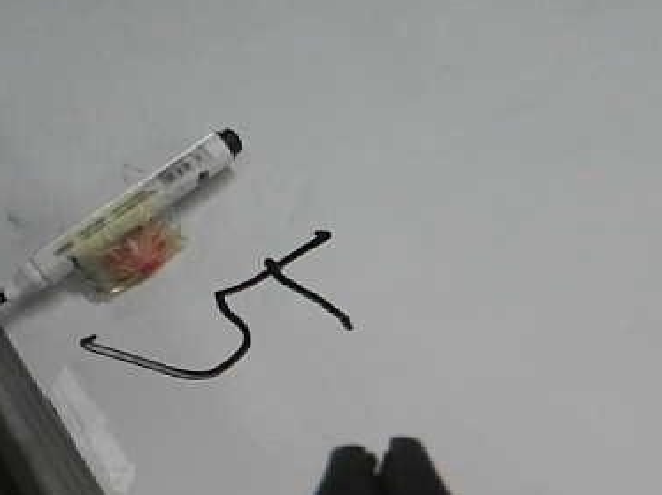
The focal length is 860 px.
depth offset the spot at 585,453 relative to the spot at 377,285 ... -5.7 centimeters.
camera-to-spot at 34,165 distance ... 45.3 centimeters.
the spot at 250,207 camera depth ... 41.5 centimeters.
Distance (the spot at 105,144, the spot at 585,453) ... 28.0 centimeters.
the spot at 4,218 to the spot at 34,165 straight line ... 3.3 centimeters.
